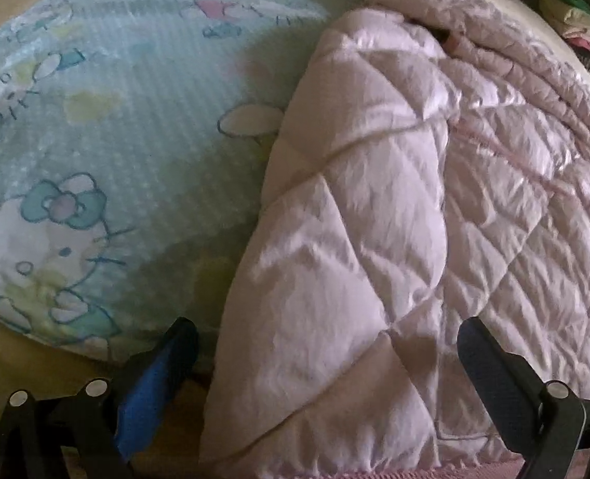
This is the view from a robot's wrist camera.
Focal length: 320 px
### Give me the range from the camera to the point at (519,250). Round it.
about 13 centimeters

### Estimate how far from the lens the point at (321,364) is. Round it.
about 9 centimeters

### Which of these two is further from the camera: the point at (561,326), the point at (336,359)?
the point at (561,326)

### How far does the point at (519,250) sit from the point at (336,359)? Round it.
about 11 centimeters

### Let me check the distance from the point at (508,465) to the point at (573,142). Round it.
about 34 centimeters

